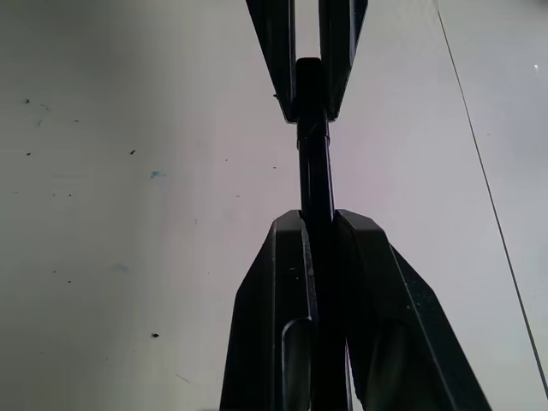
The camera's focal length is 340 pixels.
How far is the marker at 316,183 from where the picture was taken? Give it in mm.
Maybe 93 millimetres.
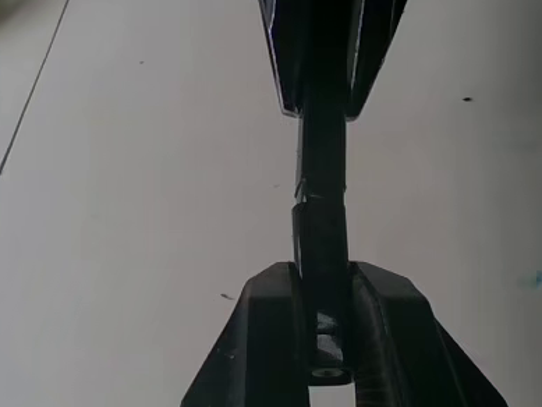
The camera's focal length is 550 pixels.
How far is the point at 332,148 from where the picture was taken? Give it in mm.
Maybe 104 millimetres.
